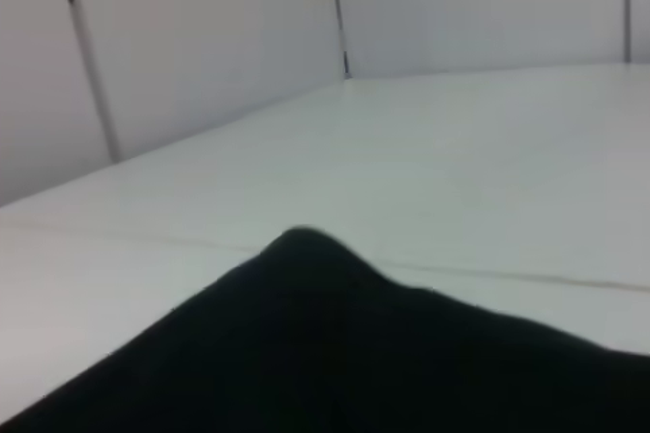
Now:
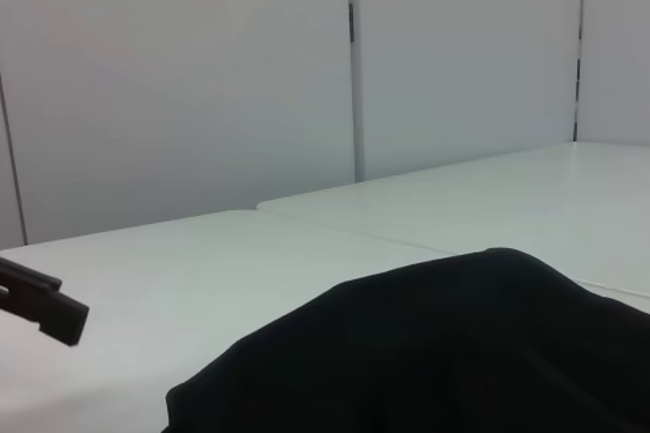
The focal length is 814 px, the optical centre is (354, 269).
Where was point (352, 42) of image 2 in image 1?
[71, 4]
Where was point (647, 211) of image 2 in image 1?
[419, 151]
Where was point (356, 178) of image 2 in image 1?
[113, 158]
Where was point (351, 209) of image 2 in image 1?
[101, 202]
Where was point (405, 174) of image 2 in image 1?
[168, 145]
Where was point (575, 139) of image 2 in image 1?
[347, 74]
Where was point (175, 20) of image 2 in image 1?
out of view
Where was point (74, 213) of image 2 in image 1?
out of view
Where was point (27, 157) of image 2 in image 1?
out of view
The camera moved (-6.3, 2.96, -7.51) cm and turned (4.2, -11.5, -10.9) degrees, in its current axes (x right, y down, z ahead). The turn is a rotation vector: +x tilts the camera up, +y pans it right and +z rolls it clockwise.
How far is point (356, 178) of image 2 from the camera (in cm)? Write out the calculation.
In image 1: (113, 158)
Lens distortion: small
With the camera's turn undone = (113, 158) rotated by (-4.2, 11.5, 10.9) degrees = (302, 194)
Parallax in x = 302 - 356 = -54 px
Pixels from centre = 302 - 354 = -52 px
Depth = (focal length × move right - pixels from centre × move ahead) / parallax = (814 × (-6.3) - (-52) × (-7.51)) / (-54) = (-5128.2 - 390.52) / (-54) = -5518.72 / (-54) = 102.2 cm
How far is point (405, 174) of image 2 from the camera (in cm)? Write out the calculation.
In image 1: (168, 145)
Lens distortion: small
With the camera's turn undone = (168, 145) rotated by (-4.2, 11.5, 10.9) degrees = (355, 191)
Parallax in x = 355 - 405 = -50 px
Pixels from centre = 355 - 354 = 1 px
Depth = (focal length × move right - pixels from centre × move ahead) / parallax = (814 × (-6.3) - 1 × (-7.51)) / (-50) = (-5128.2 - (-7.51)) / (-50) = -5120.69 / (-50) = 102.4 cm
